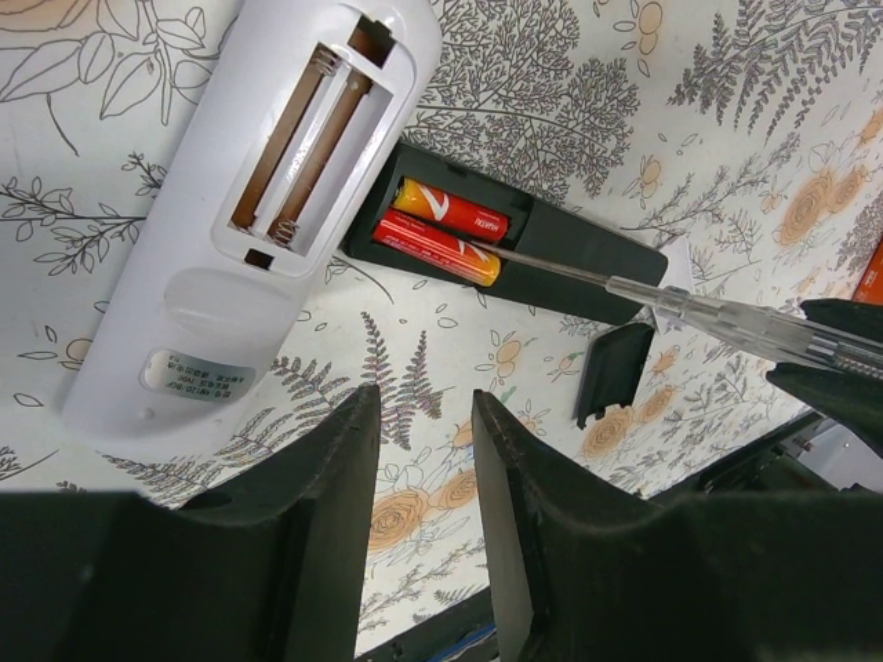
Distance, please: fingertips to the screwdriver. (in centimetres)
9.5 centimetres
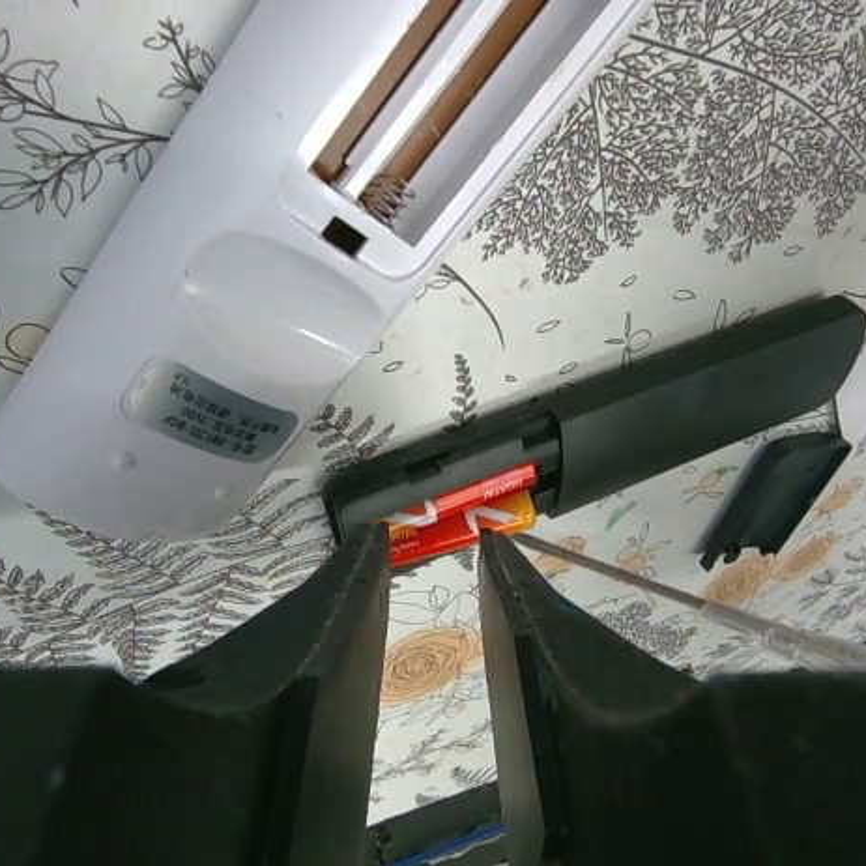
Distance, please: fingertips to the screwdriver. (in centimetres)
9.2 centimetres
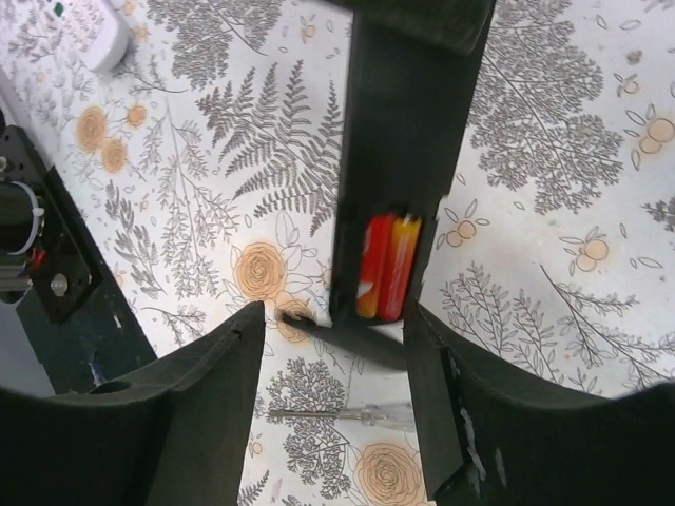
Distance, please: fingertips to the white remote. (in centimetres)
32.0 centimetres
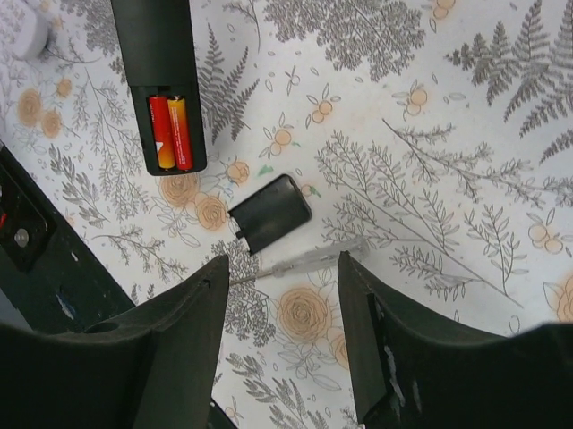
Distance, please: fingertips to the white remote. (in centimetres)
37.2 centimetres
